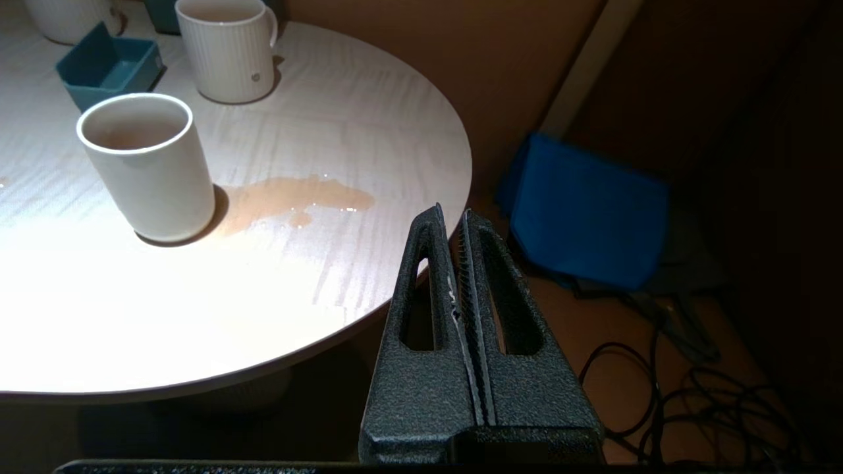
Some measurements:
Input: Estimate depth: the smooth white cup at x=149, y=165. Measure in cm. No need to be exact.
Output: Somewhere near 29 cm.
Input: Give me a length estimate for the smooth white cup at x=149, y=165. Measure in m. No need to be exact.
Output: My estimate is 0.12 m.
